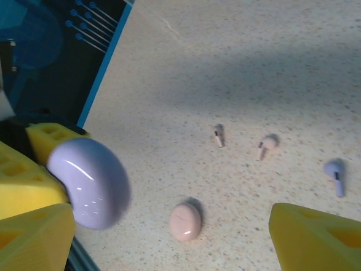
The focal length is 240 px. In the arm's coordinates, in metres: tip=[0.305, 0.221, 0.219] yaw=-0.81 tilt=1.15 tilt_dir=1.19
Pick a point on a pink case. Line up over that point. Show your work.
Pink case: at (186, 222)
Spot straight below the gripper: (320, 242)
Offset right in the picture ≈ -0.147 m
Offset up in the picture ≈ 0.031 m
Picture right, in the arm's axes = (cos(yaw), sin(yaw)) = (cos(-0.81), sin(-0.81)) = (0.689, -0.724)
Picture up, in the arm's axes = (-sin(yaw), cos(yaw)) = (0.724, 0.689)
Move = offset right × picture right + offset up × picture up = -0.147 × (0.689, -0.724) + 0.031 × (0.724, 0.689) = (-0.079, 0.128) m
New position = tip + move = (0.305, 0.221) + (-0.079, 0.128) = (0.226, 0.349) m
Length of the move = √((-0.079)² + 0.128²) = 0.150 m
Lined up already (within 0.02 m)? 0.150 ≥ 0.02, so no
